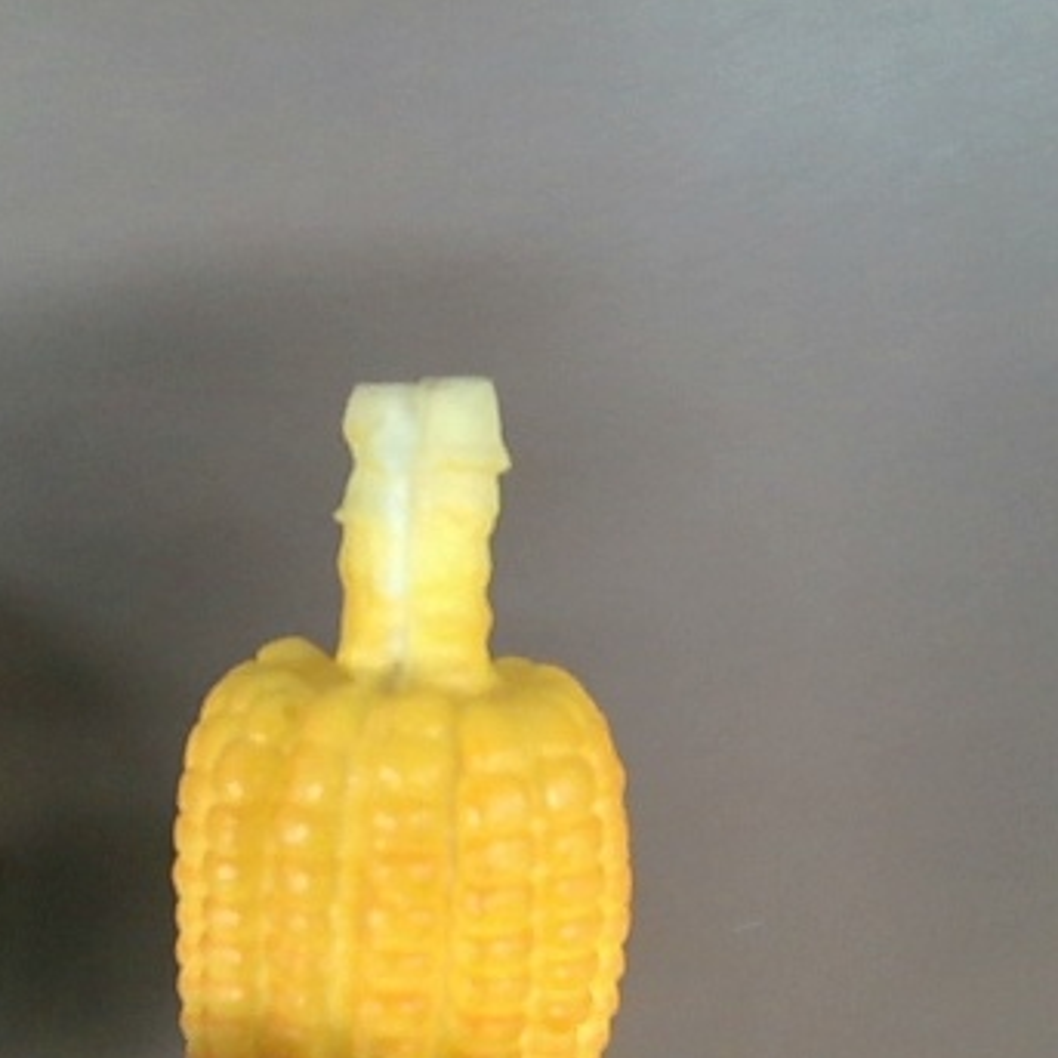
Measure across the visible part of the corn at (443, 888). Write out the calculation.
Physical size ≈ 4.6 cm
Edge pixels: (177, 888), (627, 888)
Apparent size = 627 − 177 = 450 px
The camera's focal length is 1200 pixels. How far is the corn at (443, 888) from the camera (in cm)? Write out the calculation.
Depth = focal length × physical size / apparent size = 1200 × 4.6 / 450 = 12.3 cm
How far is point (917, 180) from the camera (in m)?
0.308
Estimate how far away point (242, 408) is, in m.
0.338
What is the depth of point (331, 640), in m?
0.362
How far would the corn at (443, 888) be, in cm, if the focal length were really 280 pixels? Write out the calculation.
Depth = focal length × physical size / apparent size = 280 × 4.6 / 450 = 2.9 cm
